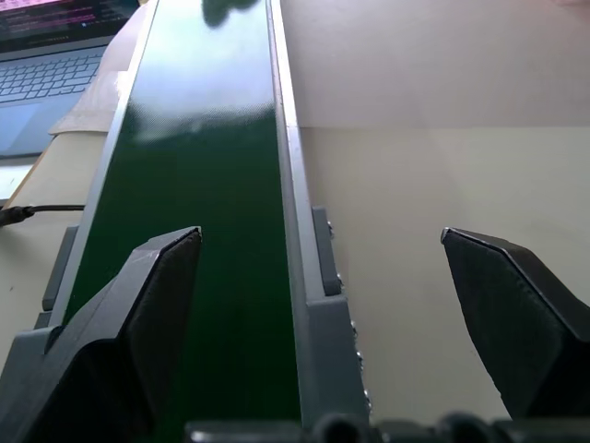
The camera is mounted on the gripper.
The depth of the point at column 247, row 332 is 11.3 centimetres.
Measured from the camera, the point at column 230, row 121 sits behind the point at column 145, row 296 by 11.2 centimetres.
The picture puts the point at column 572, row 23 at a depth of 29.0 centimetres.
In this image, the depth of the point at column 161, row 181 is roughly 16.1 centimetres.
